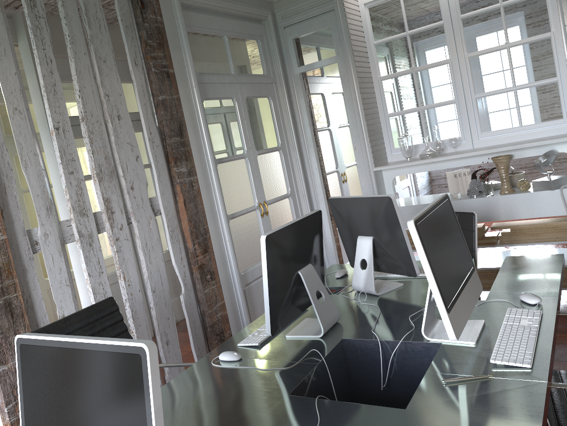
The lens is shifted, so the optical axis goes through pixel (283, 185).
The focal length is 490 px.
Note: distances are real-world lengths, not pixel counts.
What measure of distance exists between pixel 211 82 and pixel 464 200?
6.91ft

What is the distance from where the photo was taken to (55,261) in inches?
93.5

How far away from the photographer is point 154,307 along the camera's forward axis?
2.85 metres

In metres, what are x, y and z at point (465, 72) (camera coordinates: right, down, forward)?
(1.46, -0.90, 3.91)

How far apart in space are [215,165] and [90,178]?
1.60m

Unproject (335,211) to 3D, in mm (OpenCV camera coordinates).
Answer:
(279, 139, 2613)

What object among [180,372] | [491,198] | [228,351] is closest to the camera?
[228,351]

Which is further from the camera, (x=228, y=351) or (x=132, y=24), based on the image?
(x=132, y=24)

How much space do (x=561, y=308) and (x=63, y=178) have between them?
340 centimetres

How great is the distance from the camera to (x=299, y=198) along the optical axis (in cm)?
434

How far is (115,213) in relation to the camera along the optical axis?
2.70 m

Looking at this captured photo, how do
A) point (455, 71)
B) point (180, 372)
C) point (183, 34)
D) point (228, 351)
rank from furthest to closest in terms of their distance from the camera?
point (455, 71) → point (183, 34) → point (180, 372) → point (228, 351)

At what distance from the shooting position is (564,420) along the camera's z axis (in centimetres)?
164

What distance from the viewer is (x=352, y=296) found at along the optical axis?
8.05 ft

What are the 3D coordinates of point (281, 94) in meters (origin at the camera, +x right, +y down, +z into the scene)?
(-0.02, -0.79, 4.27)

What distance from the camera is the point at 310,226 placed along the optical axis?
2.18 meters

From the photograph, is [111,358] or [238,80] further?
[238,80]

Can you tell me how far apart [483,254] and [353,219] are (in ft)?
6.97

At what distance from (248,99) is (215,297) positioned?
5.26ft

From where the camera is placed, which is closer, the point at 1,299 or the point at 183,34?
the point at 1,299

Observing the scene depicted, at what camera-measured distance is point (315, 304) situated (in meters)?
2.04

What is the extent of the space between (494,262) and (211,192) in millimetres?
2285

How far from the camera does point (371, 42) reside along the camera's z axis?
4284 millimetres
